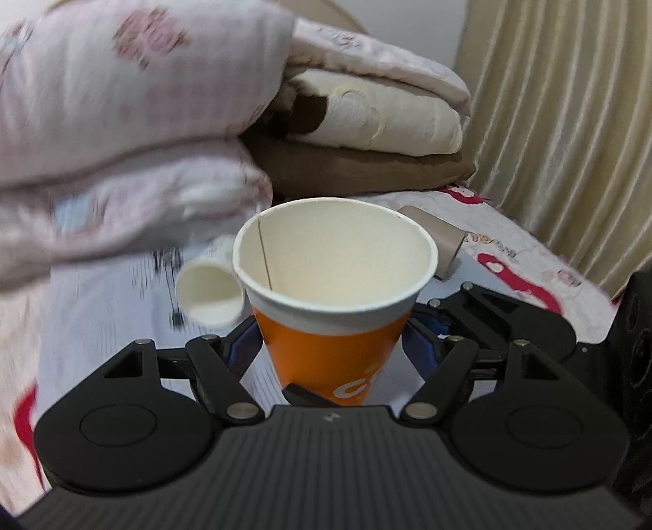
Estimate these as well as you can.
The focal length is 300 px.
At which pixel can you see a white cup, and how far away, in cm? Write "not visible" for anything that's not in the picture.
x=210, y=293, 26 cm
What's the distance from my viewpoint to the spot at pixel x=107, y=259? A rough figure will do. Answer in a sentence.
The distance between the lens and the spot at pixel x=107, y=259 is 29 cm.
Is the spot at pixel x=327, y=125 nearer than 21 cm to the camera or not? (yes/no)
no
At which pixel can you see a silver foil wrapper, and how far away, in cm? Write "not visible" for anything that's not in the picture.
not visible
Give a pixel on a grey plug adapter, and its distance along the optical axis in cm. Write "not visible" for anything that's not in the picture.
not visible
